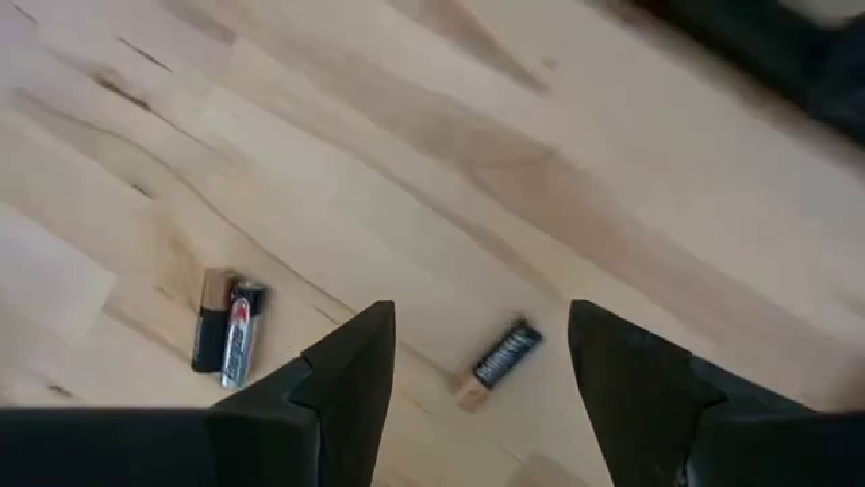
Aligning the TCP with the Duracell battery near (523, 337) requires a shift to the right.
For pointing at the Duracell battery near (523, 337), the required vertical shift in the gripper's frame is down.
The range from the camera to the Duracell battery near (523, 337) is 190 mm.
